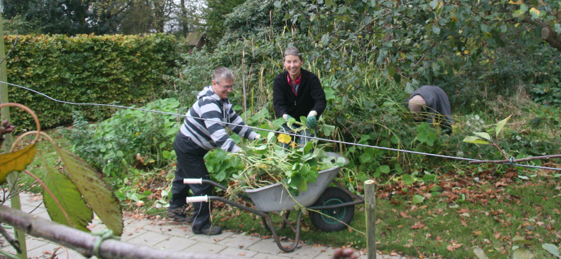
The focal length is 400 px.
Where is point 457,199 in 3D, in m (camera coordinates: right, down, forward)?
(1.94, 0.77, 4.40)

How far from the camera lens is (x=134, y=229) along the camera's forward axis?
4.21m

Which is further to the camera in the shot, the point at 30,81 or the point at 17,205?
the point at 30,81

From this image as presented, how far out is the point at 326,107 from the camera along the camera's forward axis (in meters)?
5.45

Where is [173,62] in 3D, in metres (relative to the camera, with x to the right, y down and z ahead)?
(-2.94, -1.85, 10.98)

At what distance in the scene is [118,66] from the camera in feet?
31.6

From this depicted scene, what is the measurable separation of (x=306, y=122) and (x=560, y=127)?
4.16 metres

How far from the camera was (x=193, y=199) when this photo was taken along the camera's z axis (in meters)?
3.32

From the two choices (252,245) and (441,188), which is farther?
(441,188)

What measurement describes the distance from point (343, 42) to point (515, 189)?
257cm

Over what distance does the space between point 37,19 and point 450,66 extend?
17.7 meters

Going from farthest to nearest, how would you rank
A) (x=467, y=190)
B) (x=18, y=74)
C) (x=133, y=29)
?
(x=133, y=29) → (x=18, y=74) → (x=467, y=190)

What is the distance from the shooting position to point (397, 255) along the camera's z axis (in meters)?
3.37

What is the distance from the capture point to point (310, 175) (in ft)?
10.7

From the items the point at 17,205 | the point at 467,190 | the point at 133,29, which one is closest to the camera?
the point at 17,205

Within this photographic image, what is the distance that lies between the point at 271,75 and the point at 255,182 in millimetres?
3351

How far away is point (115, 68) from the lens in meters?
9.66

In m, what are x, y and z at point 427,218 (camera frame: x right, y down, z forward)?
(1.49, 0.90, 4.06)

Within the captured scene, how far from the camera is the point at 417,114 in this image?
545 centimetres

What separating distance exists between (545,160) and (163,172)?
5.07 meters

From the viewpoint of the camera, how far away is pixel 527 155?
5.07 metres

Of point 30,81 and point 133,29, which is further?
point 133,29

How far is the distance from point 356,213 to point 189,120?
1.96 m
